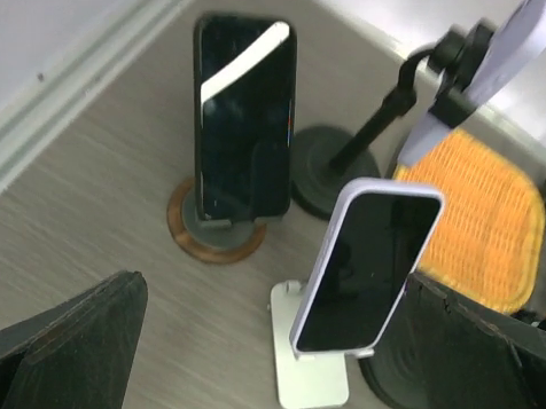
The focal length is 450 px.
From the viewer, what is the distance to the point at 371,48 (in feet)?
1.920

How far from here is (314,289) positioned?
0.301 metres

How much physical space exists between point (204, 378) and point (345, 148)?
0.246 metres

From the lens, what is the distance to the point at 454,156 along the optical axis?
537mm

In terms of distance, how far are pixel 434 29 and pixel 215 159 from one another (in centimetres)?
41.4

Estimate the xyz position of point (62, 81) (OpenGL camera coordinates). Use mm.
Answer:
(-218, 127, -476)

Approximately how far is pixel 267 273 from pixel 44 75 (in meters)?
0.313

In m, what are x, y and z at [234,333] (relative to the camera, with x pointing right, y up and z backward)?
(-0.033, -0.113, -0.387)

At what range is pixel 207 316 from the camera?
0.385 m

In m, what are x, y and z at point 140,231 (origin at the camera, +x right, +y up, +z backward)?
(-0.116, -0.024, -0.397)

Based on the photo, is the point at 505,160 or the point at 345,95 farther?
the point at 505,160

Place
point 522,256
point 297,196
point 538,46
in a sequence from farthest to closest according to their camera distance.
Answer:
point 522,256 → point 297,196 → point 538,46

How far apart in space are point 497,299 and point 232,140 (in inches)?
13.21

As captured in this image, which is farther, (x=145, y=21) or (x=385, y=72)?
(x=385, y=72)

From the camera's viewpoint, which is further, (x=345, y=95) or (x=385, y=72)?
(x=385, y=72)

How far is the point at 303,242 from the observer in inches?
17.48

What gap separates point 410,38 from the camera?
61.9 centimetres

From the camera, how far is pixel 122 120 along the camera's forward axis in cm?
43.4

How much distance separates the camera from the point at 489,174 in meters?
0.544

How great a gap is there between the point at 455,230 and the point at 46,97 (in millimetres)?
458

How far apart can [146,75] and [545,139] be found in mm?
551

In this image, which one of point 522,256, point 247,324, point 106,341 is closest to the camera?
point 106,341

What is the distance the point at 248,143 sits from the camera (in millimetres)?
337
